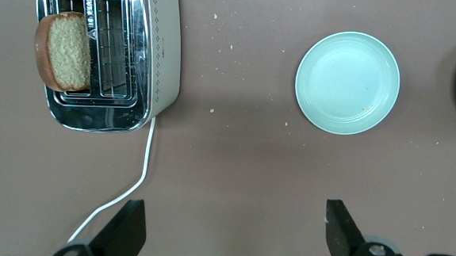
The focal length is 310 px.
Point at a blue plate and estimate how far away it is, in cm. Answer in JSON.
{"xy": [347, 74], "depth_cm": 58.8}
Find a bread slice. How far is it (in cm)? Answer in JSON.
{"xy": [62, 46], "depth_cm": 39.0}
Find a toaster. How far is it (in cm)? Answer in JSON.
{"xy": [128, 3], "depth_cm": 40.4}
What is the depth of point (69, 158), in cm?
64.2
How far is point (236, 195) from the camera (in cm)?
64.9
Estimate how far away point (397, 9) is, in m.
0.573
